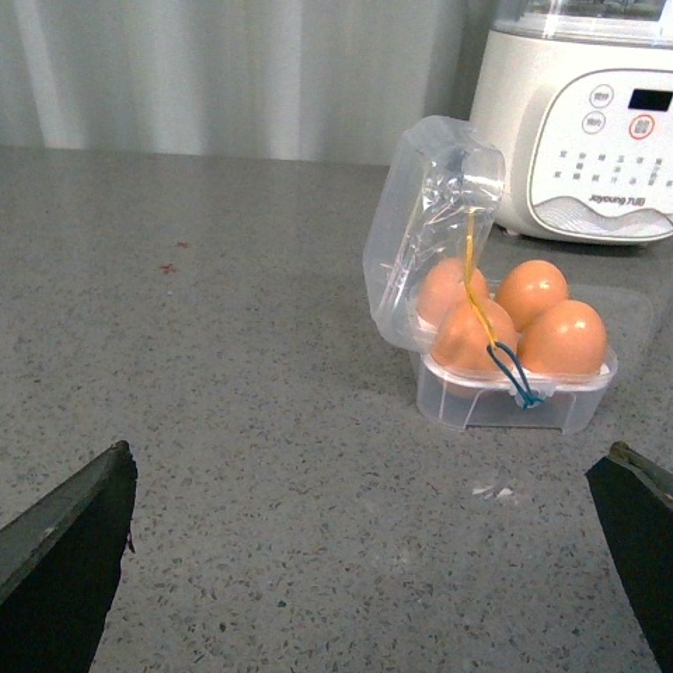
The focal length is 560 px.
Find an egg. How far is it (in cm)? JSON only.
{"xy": [564, 342], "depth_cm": 26.3}
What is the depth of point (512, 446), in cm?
27.5
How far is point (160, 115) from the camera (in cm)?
70.0
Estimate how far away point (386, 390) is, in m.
0.308
